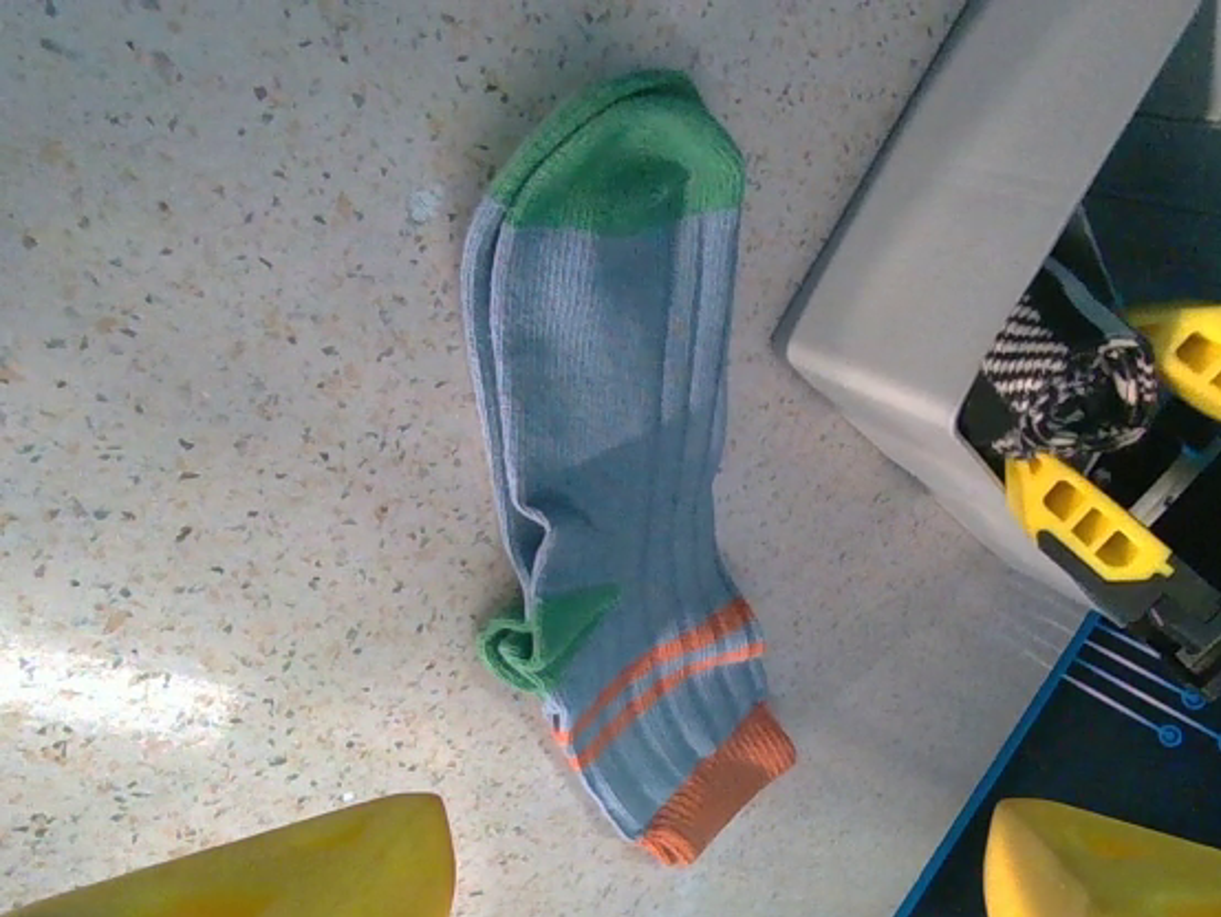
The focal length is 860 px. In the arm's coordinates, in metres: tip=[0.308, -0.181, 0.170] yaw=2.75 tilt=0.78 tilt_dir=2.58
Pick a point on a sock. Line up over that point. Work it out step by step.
Sock: at (604, 232)
Going straight down, the gripper lands at: (217, 394)
Error right in the picture ≈ 0.098 m
Error up in the picture ≈ 0.019 m
Picture right, in the arm's axes = (cos(yaw), sin(yaw)) = (cos(2.75), sin(2.75)) = (-0.924, 0.382)
Picture up, in the arm's axes = (-sin(yaw), cos(yaw)) = (-0.382, -0.924)
Move = error right × picture right + error up × picture up = 0.098 × (-0.924, 0.382) + 0.019 × (-0.382, -0.924) = (-0.098, 0.020) m
Goal = tip + move = (0.308, -0.181) + (-0.098, 0.020) = (0.210, -0.161) m
Distance to move = √((-0.098)² + 0.020²) = 0.100 m
Lined up before moving (within 0.02 m)? 0.100 ≥ 0.02, so no
